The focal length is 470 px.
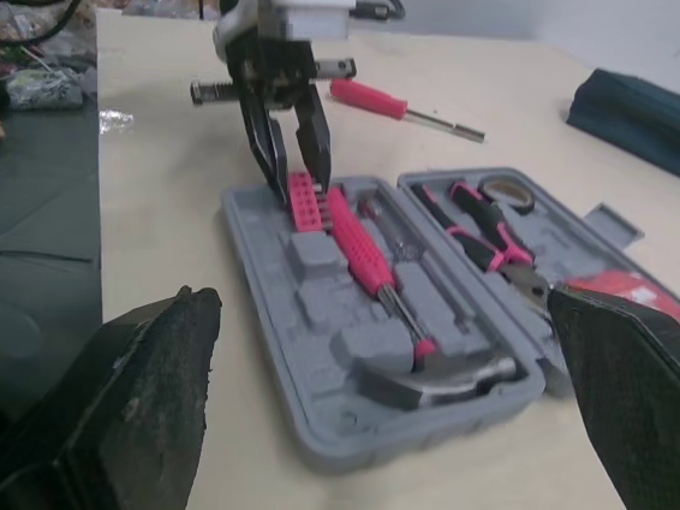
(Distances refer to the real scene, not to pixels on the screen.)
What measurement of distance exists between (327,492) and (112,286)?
15.7cm

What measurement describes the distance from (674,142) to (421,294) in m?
0.416

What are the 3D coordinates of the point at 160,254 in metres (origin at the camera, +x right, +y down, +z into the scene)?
(-0.106, -0.001, 0.282)

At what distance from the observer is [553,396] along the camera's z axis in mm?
231

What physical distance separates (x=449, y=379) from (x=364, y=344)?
0.138 feet

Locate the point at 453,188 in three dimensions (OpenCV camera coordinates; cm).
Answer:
(8.8, -5.2, 36.1)

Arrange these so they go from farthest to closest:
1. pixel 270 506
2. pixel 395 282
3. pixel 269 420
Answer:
pixel 395 282, pixel 269 420, pixel 270 506

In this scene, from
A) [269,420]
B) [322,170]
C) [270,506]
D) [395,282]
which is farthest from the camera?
[322,170]

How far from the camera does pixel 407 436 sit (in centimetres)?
18.7

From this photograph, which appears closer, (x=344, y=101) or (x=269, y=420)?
(x=269, y=420)

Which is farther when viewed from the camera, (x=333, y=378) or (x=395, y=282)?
(x=395, y=282)

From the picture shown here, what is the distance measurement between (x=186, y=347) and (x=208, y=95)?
0.272 m

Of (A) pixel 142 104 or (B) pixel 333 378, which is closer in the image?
(B) pixel 333 378

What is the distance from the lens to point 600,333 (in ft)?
0.259

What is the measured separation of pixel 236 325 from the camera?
24.5 centimetres

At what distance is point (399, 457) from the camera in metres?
0.198

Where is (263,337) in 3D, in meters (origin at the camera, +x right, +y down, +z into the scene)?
(-0.035, 0.038, 0.224)

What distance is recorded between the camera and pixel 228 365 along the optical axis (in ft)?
0.738

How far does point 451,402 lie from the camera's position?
0.208m

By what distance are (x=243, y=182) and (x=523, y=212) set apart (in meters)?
0.212

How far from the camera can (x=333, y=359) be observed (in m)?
0.221

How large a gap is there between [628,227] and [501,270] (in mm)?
111

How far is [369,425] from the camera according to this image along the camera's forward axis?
201mm
